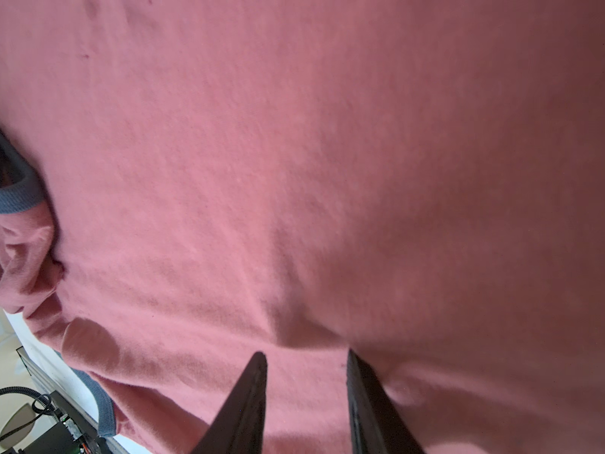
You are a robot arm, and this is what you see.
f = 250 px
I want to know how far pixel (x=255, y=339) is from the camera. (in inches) 4.4 in
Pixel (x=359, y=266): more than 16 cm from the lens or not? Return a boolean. false
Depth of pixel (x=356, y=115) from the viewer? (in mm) 63 mm
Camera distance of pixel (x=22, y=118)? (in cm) 14.7 cm
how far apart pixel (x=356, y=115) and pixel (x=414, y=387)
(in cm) 8.2 cm
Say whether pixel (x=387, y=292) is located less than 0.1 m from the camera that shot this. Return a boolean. true
